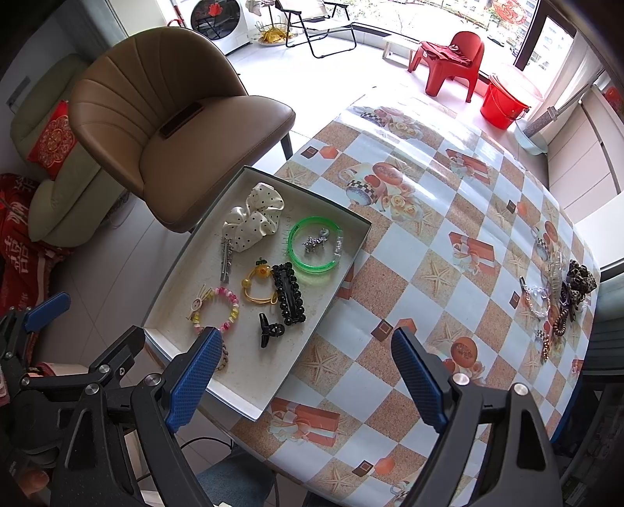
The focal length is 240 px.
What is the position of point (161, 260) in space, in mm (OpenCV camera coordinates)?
(-678, -27, 986)

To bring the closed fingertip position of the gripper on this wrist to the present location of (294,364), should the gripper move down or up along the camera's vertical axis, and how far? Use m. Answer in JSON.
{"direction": "down", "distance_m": 0.092}

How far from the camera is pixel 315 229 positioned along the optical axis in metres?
0.334

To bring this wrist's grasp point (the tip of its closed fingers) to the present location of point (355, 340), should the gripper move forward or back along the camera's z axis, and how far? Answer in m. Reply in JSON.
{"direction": "forward", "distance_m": 0.169}

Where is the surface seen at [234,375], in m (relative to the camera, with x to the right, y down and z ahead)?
(-0.096, 0.148, 0.291)

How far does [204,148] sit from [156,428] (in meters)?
0.675

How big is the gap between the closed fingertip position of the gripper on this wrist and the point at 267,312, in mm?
189

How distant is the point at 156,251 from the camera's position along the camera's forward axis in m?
1.001

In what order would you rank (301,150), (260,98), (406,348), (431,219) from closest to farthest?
1. (406,348)
2. (431,219)
3. (301,150)
4. (260,98)

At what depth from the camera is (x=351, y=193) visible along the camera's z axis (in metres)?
0.354

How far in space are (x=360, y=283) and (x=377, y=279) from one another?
0.081 ft

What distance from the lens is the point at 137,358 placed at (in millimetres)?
872

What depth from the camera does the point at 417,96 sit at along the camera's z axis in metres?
0.401

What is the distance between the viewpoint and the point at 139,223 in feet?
3.449

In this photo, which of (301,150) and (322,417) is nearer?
(322,417)

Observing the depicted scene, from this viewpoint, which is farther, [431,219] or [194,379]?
[431,219]

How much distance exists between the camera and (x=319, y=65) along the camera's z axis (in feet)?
4.262

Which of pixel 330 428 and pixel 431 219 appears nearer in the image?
pixel 330 428

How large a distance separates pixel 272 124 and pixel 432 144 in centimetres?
42.2

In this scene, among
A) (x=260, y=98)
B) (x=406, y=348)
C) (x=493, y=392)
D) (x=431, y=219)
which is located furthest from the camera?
(x=260, y=98)

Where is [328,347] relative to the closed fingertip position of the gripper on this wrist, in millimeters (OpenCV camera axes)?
(28, 68, 169)

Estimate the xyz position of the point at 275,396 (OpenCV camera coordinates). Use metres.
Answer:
(-0.041, 0.173, 0.284)

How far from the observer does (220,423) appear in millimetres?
273

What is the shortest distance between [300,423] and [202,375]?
0.801 ft

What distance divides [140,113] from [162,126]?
10.3 centimetres

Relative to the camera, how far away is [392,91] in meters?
0.411

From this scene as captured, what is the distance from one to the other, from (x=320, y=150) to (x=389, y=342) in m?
0.323
